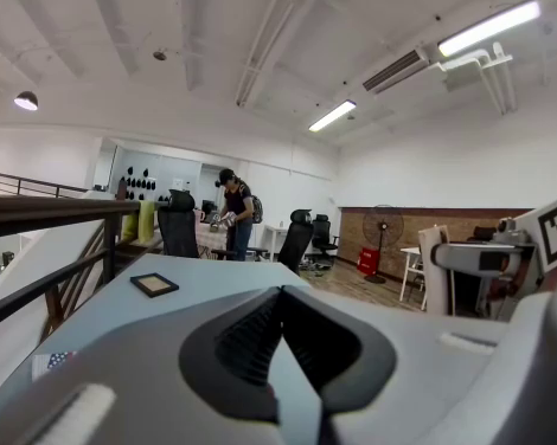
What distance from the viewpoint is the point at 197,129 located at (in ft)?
10.270

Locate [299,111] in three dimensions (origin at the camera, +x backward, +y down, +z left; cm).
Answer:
(-350.3, -246.0, -47.8)

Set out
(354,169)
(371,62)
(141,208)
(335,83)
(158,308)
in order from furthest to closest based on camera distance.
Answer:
(354,169) > (335,83) > (371,62) > (141,208) > (158,308)

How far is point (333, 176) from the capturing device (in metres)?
4.545

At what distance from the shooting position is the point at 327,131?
395.1cm

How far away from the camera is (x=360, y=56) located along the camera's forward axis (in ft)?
5.782

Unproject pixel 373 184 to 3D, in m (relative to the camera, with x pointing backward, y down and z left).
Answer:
(-3.547, -0.799, -2.073)

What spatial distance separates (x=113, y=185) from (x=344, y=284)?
5702mm

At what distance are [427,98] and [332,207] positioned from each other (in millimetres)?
3227

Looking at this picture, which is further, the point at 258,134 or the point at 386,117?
the point at 258,134

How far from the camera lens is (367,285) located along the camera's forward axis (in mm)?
2828

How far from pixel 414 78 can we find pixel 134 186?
6.390 metres

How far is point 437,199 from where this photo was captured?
234.6 centimetres

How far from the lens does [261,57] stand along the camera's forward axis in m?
1.978

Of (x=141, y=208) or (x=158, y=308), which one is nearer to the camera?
(x=158, y=308)

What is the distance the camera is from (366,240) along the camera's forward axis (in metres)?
3.759

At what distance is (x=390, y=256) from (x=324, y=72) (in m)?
3.549

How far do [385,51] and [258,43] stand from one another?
1.803 metres

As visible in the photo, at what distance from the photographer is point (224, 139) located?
3370mm

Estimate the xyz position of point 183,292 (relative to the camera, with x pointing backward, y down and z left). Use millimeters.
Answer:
(-552, 247, 321)

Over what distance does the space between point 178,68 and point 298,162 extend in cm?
327.6

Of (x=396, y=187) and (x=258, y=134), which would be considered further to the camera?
(x=258, y=134)

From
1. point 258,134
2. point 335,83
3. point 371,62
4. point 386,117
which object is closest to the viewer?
point 371,62
